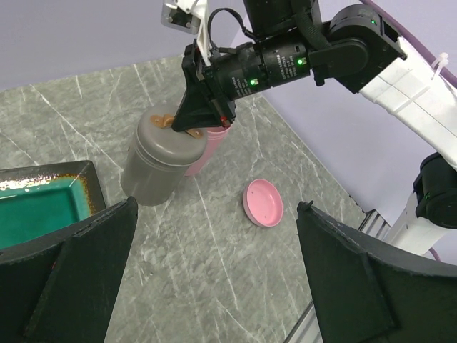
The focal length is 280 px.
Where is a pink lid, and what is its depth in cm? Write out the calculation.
Pixel: (262, 201)
Endpoints: (263, 179), (263, 226)
Size in pixels = 226 − 179 = 47 px
Actual size ≈ 11.4 cm
Depth = focal length × actual size / size in pixels = 280 × 11.4 / 47 = 67.9 cm
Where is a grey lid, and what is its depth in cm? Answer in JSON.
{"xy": [173, 148], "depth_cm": 40.4}
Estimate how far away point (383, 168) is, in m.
0.79
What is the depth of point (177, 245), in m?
0.53
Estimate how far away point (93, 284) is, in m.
0.10
